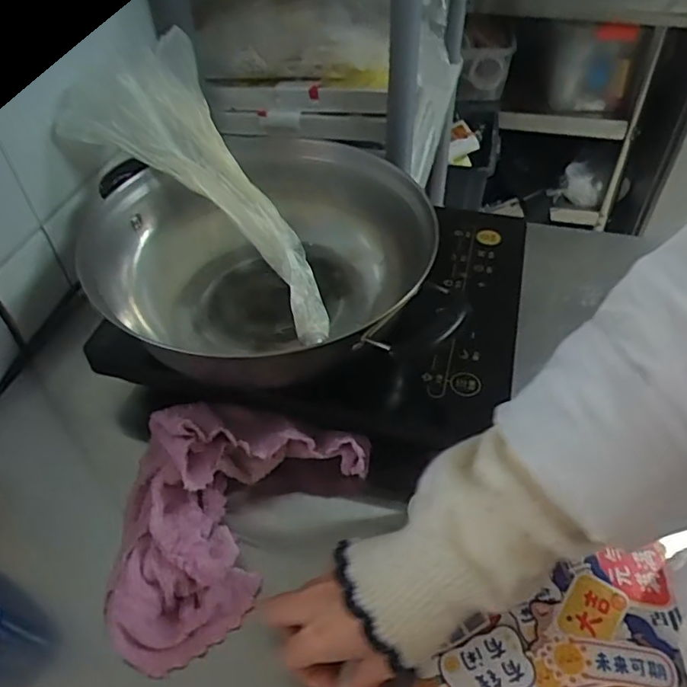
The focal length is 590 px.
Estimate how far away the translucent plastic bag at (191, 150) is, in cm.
52.5
